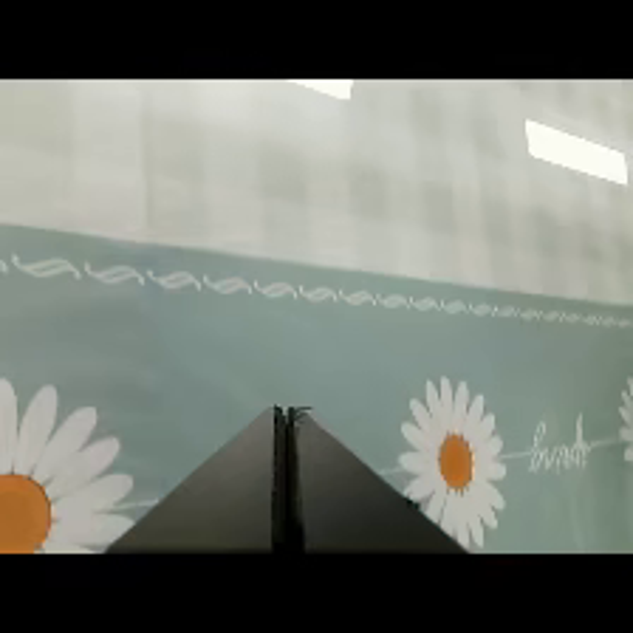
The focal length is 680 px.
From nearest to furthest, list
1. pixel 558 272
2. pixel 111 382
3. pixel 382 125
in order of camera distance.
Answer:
pixel 111 382 → pixel 382 125 → pixel 558 272

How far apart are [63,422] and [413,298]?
26.8cm

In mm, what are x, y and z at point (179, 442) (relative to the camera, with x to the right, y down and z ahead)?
(-60, 60, 354)

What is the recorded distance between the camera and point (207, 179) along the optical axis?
1.293ft

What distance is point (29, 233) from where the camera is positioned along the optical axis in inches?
12.73

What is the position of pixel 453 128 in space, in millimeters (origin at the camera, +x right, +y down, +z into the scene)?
(130, -164, 557)

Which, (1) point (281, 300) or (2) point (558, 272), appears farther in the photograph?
(2) point (558, 272)

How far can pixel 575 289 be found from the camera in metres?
0.637

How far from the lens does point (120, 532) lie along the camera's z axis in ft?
1.069

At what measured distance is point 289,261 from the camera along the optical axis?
1.387 ft

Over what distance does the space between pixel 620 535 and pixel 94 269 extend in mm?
522

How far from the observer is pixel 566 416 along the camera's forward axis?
0.589 meters

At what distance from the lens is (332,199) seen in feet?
1.493

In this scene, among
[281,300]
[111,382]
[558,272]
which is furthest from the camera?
[558,272]

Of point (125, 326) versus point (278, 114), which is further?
point (278, 114)

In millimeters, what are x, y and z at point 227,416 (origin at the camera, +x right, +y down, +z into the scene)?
(-37, 49, 375)

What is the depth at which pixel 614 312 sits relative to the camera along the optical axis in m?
0.678

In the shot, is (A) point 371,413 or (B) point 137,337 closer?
(B) point 137,337

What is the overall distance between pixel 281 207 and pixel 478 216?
0.209 metres

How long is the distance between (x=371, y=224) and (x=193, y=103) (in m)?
0.150

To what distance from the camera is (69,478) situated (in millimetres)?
315

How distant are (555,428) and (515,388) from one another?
6.1cm

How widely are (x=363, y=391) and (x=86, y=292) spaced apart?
19.1cm
